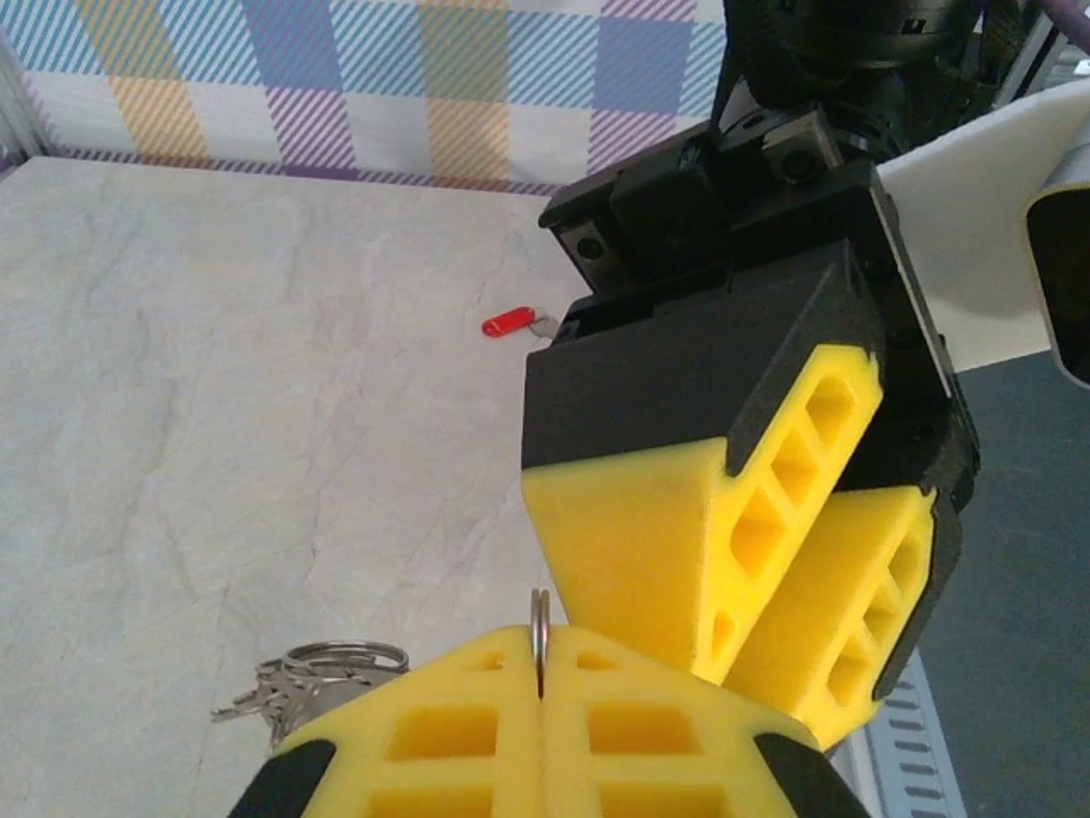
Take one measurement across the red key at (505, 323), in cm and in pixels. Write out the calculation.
Physical size ≈ 4.8 cm
Edges: (483, 332), (534, 312)
Size in the image = √((534 - 483)² + (332 - 312)²) = 55 px
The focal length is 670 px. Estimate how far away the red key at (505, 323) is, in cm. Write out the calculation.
Distance = focal length × physical size / size in the image = 670 × 4.8 / 55 = 58.5 cm
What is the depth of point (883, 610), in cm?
11.8
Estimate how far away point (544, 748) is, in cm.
6.2
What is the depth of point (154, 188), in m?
0.70
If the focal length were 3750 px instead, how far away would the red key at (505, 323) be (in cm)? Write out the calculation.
Distance = focal length × physical size / size in the image = 3750 × 4.8 / 55 = 327.3 cm
